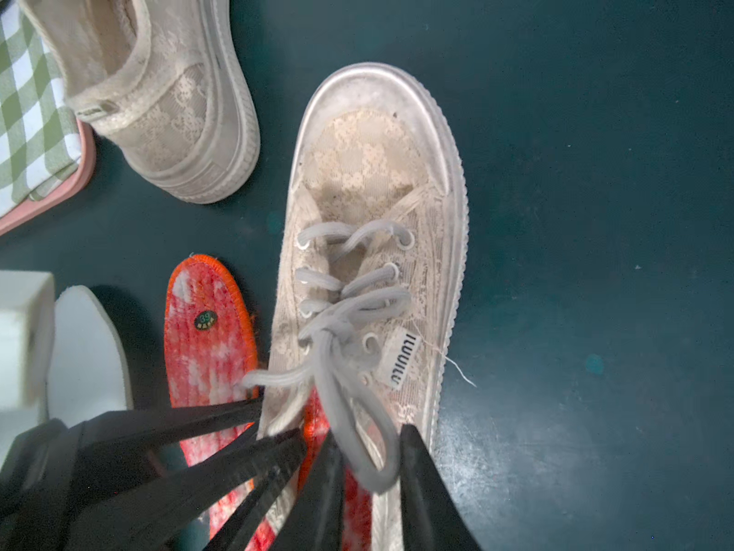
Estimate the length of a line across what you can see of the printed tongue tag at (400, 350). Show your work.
Physical size ≈ 2.5 cm
Edges: (384, 383), (410, 332)
Size in the image = sqrt((410 - 384)^2 + (383 - 332)^2) = 57 px
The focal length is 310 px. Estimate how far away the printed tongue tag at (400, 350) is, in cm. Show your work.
Depth = focal length * physical size / size in the image = 310 * 2.5 / 57 = 13.6 cm
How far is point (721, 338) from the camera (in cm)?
15.8
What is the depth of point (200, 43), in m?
0.175
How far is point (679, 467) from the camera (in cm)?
15.9
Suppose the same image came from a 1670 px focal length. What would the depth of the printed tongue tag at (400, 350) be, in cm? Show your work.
Depth = focal length * physical size / size in the image = 1670 * 2.5 / 57 = 73.2 cm
